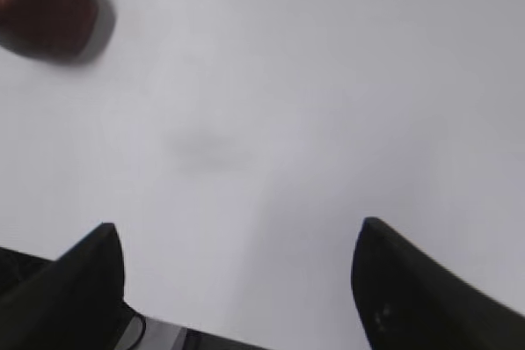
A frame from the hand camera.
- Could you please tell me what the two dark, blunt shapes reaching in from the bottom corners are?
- The gripper's fingers
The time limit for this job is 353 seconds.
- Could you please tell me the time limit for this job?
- The time limit for this job is 353 seconds.
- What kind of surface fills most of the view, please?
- A plain, whitish-grey flat surface
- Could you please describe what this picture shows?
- It shows a blurry close view of a mostly bare, pale surface, with a dark reddish-brown object partly in view at the upper left and two dark gripper fingers at the bottom.
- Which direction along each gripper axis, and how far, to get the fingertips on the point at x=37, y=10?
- In the tool frame, the point at x=37, y=10 is offset from the fingertips by 11.4 centimetres to the left, 5.1 centimetres up and 16.9 centimetres forward.
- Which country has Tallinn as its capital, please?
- Estonia
